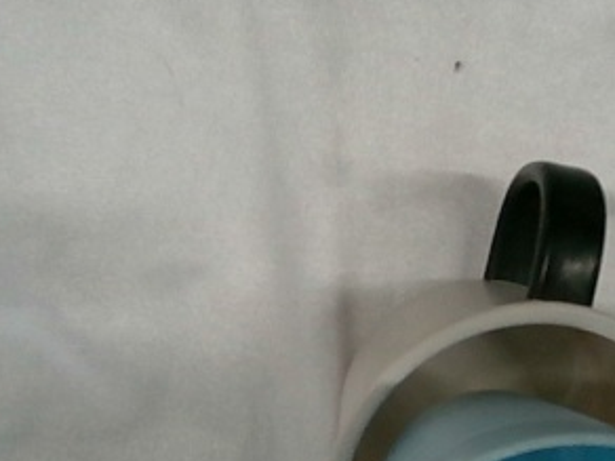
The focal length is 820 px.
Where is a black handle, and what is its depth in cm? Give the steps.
Location: (552, 215)
Opposite edges: (536, 297), (563, 165)
Size in pixels = √((563 − 536)² + (297 − 165)²) = 135 px
Physical size ≈ 3.5 cm
Distance from the camera = focal length × physical size / size in pixels = 820 × 3.5 / 135 = 21.3 cm
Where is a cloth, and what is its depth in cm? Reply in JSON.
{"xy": [131, 87], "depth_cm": 24.7}
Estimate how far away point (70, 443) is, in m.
0.261
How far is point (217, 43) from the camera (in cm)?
24.7
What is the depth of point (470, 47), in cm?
25.3
